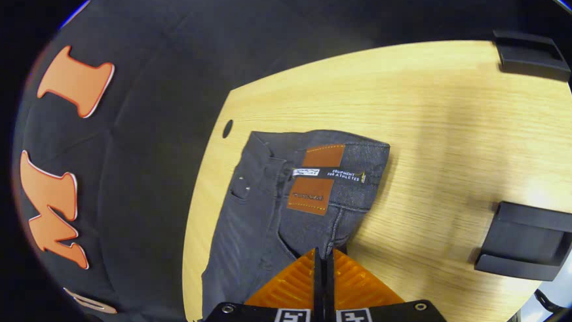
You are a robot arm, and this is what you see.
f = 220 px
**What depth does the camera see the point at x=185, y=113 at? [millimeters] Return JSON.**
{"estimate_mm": 559}

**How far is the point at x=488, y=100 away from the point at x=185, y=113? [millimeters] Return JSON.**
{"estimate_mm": 662}

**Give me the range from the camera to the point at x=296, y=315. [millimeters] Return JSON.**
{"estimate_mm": 62}

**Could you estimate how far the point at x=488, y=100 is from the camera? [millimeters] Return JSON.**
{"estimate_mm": 107}

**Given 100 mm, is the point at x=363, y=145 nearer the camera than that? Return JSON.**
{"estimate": false}

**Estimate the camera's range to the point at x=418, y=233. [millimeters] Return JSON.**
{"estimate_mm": 131}

